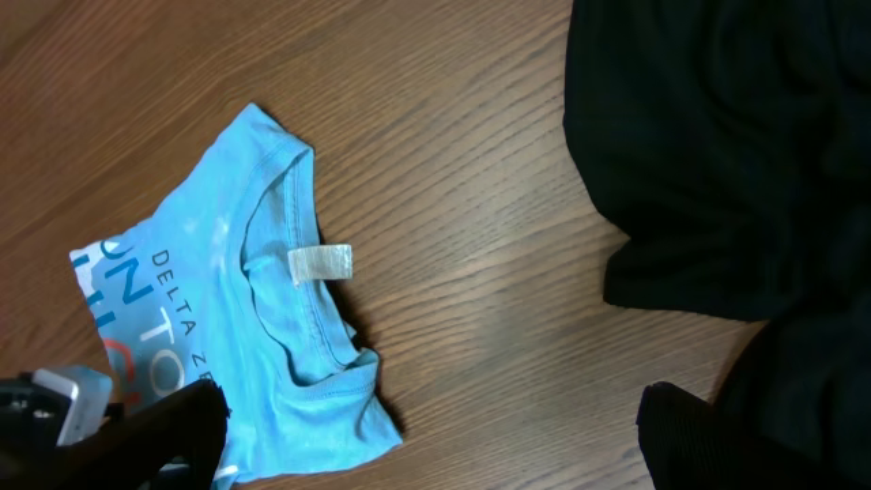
Would the small white tag be narrow enough for fingers opened to 50 millimetres?
Yes

To get to the small white tag, must the black garment located at [717, 86] move right or left in the picture?
Left

The black garment located at [717, 86] is where the light blue T-shirt located at [204, 313] has to end up. Which way does it move, left or right?
Right

